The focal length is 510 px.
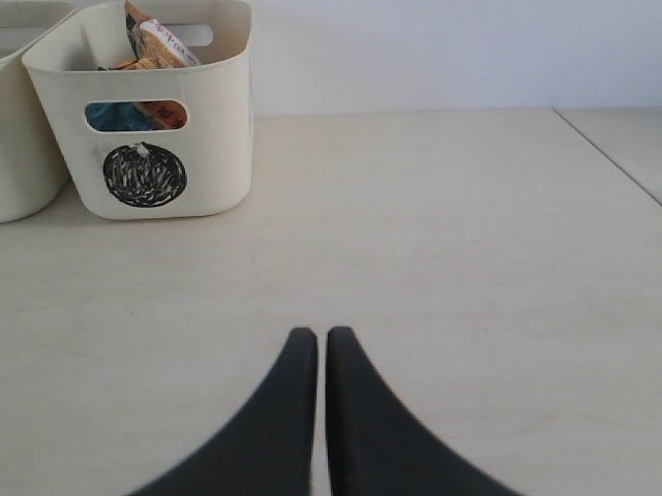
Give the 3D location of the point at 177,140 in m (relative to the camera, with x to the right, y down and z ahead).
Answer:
(-0.126, -0.071, 0.423)

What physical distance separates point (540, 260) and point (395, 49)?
33.1 centimetres

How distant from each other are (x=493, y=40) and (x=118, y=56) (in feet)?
1.448

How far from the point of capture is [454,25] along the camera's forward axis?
0.613 metres

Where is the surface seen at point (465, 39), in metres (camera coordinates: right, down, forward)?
(0.166, -0.226, 0.624)

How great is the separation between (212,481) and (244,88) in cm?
40.7

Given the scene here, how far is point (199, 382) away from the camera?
1.077 ft

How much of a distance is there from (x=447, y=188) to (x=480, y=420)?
0.876ft

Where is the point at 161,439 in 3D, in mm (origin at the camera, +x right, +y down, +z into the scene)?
(-97, 123, 296)

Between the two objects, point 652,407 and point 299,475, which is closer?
point 299,475

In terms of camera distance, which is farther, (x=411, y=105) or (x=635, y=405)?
(x=411, y=105)

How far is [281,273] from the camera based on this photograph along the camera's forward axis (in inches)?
16.35

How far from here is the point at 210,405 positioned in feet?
1.032

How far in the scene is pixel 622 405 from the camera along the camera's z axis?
1.026 ft

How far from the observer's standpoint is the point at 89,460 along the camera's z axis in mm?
287

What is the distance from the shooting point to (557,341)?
1.162ft

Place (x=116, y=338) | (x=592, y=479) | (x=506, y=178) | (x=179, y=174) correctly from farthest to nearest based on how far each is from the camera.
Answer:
1. (x=506, y=178)
2. (x=179, y=174)
3. (x=116, y=338)
4. (x=592, y=479)

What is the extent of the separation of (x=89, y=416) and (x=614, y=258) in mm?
408

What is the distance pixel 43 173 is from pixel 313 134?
0.968ft

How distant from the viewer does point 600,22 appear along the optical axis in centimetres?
62.0

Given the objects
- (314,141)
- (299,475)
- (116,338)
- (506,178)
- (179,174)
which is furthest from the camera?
(314,141)

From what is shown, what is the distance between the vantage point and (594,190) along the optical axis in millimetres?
515

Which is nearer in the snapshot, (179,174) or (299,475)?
(299,475)
